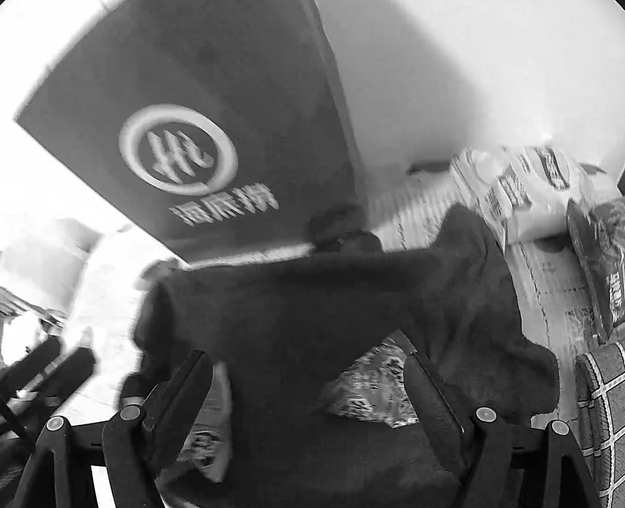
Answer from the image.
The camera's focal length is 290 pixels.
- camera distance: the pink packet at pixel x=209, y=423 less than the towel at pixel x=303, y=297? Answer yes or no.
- yes
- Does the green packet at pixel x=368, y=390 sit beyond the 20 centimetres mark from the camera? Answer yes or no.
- no
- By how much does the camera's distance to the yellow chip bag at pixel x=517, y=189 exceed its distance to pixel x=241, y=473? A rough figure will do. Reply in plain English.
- Roughly 3 centimetres.
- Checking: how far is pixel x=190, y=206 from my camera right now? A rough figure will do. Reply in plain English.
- It's roughly 23 centimetres from the lens.
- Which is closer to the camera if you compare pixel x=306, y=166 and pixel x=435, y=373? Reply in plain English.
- Pixel x=435, y=373 is nearer.
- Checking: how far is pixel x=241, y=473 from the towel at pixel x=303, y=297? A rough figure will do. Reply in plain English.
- I'd say 16 centimetres.
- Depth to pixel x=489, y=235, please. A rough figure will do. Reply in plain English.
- Roughly 20 centimetres.
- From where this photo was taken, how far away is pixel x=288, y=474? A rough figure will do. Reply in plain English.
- 17 centimetres.
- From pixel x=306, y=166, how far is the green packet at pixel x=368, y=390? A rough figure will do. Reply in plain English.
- About 15 centimetres, straight-line.
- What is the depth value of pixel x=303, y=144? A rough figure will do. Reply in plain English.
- Approximately 18 centimetres.
